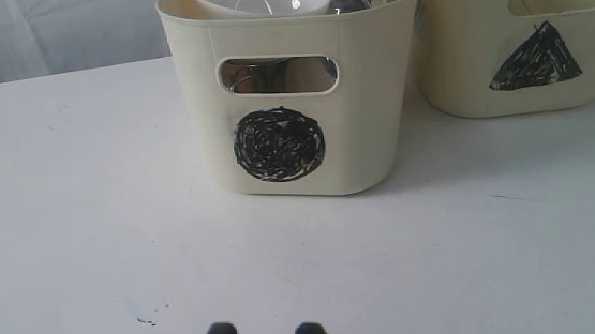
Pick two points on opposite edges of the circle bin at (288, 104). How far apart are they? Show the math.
True span ≈ 16.0 cm
Edges: (182, 91), (403, 91)
Apparent span = 403 - 182 = 221 px
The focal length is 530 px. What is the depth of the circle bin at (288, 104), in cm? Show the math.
Distance = focal length · true span / apparent span = 530 · 16.0 / 221 = 38.4 cm
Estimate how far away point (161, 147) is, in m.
0.54
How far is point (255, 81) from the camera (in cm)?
39.2
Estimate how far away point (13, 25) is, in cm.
71.7
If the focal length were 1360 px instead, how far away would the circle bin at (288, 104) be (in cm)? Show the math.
Distance = focal length · true span / apparent span = 1360 · 16.0 / 221 = 98.5 cm
